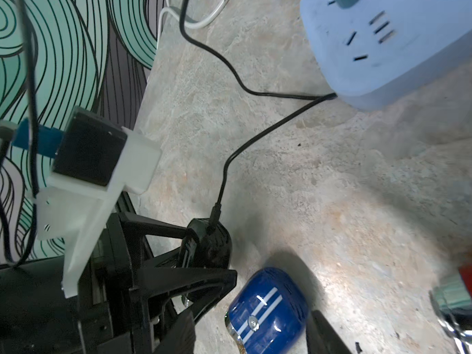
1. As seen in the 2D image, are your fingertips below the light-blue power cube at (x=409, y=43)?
yes
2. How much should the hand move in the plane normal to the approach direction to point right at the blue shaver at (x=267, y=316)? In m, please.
right by 0.015 m; down by 0.063 m
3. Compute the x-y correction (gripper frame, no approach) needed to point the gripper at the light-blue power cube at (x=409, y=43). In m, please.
right by 0.078 m; up by 0.098 m
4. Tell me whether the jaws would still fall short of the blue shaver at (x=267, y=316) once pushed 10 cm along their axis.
no
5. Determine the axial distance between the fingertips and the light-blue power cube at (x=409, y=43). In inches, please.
~2.7 in
